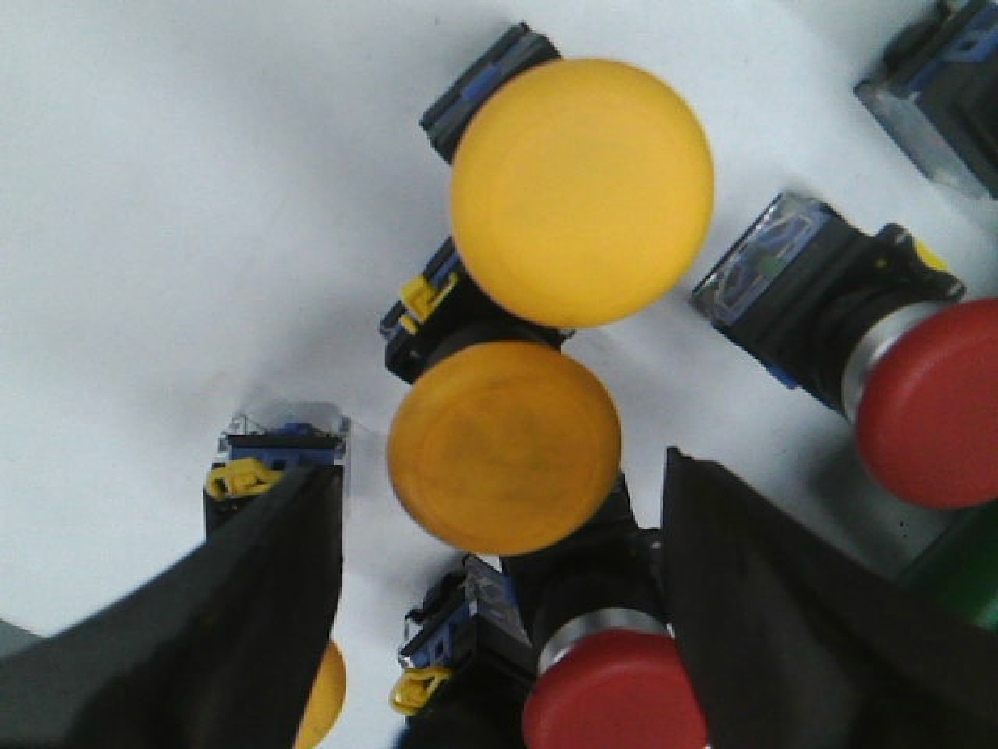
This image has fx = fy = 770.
the yellow button @ 583,183 width: 3.8cm.
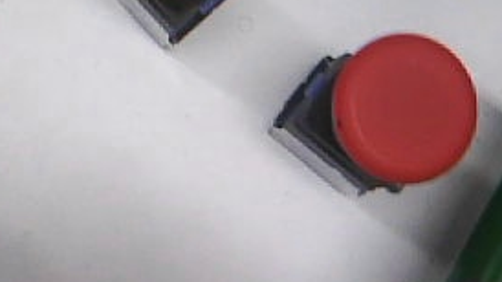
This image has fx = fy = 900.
the red button width: 3.8cm.
